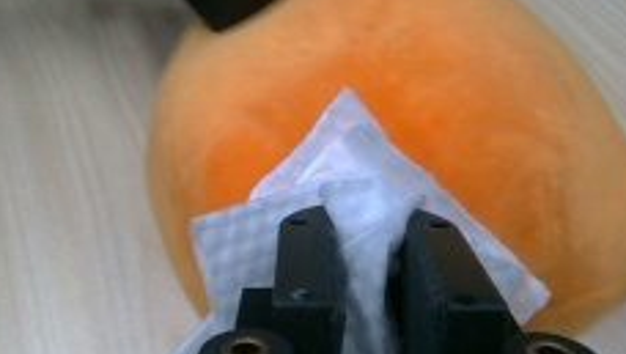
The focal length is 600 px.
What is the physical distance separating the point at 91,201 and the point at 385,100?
0.14 meters

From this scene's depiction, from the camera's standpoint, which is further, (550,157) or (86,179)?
(86,179)

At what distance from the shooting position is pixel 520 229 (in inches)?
4.87

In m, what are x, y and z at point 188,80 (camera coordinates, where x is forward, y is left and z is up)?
(0.156, 0.032, 0.025)

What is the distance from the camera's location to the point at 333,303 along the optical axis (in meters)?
0.07

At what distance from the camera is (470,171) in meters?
0.13

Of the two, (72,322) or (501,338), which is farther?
(72,322)

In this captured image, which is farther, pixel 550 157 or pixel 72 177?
pixel 72 177

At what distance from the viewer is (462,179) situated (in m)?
0.13

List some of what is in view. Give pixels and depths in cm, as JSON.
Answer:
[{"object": "white wipe", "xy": [355, 223], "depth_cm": 8.9}]

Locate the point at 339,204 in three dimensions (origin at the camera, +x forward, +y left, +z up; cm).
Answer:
(9.0, -0.4, -0.4)

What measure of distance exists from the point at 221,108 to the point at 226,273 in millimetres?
65

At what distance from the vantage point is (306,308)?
0.224 ft

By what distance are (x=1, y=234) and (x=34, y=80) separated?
84 millimetres

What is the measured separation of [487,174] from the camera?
132 millimetres

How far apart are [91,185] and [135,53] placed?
0.256ft

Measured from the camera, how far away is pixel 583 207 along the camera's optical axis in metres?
0.14

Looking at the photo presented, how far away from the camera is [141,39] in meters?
0.29
